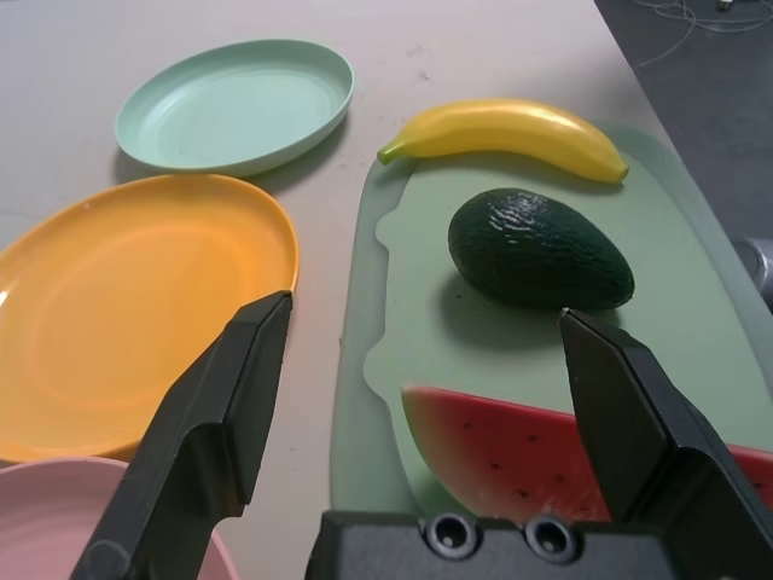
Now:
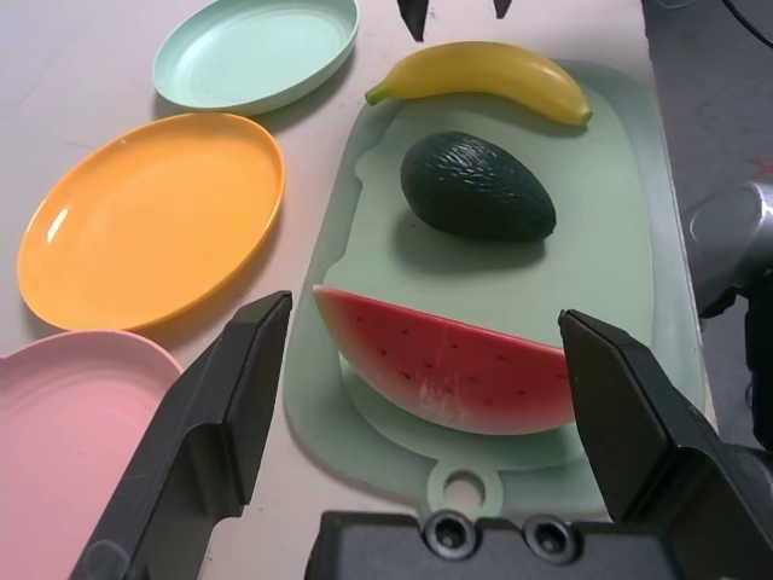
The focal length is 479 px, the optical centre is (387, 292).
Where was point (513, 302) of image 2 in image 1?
hidden
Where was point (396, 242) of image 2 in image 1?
[443, 316]
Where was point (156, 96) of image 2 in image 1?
[118, 156]
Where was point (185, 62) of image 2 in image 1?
[153, 120]
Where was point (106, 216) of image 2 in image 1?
[64, 298]
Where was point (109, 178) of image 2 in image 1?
[66, 251]
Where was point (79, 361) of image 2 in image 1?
[35, 502]
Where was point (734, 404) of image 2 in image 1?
hidden
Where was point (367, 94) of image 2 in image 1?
[381, 152]
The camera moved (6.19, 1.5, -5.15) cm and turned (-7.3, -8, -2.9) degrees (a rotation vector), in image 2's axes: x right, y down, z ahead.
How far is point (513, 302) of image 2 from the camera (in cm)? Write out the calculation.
Same point in image 1: hidden, so can't triangulate
Depth ≈ 26.8 cm
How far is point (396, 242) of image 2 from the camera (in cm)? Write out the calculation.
Same point in image 1: (443, 316)
Lens distortion: small
Without the rotation = (443, 316) rotated by (7.3, 8, 2.9) degrees = (513, 259)
Shift in x = 513 - 396 = 117 px
Pixels from centre = 513 - 387 = 126 px
Depth = (focal length × move right - pixels from centre × move ahead) / shift = (479 × 6.19 - 126 × (-5.15)) / 117 = (2965.01 - (-648.9)) / 117 = 3613.91 / 117 = 30.9 cm
